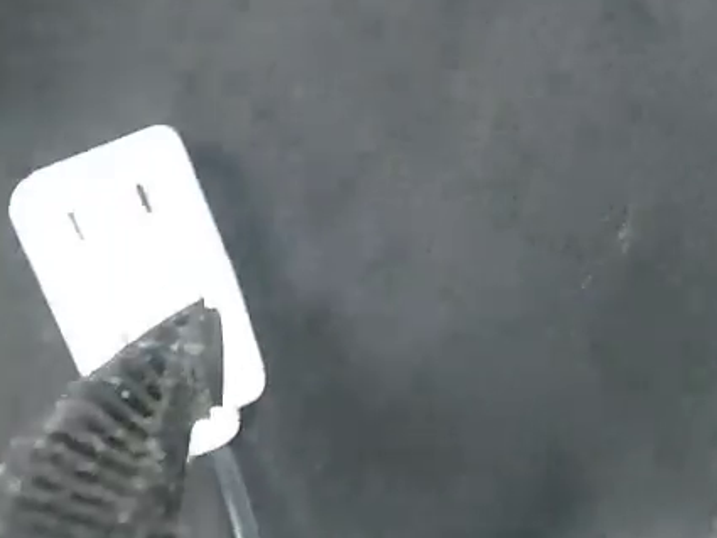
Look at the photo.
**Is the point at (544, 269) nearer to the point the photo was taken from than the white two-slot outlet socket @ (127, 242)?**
No.

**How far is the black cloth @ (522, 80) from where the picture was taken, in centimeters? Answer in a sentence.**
The black cloth @ (522, 80) is at a depth of 16.0 cm.

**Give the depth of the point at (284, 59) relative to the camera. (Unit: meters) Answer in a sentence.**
The point at (284, 59) is at a depth of 0.148 m.

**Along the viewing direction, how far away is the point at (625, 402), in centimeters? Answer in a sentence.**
The point at (625, 402) has a depth from the camera of 17.7 cm.

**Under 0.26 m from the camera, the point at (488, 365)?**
Yes.

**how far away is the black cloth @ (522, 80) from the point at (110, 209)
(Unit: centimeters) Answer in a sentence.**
The Euclidean distance from the point at (110, 209) to the black cloth @ (522, 80) measures 8.7 cm.

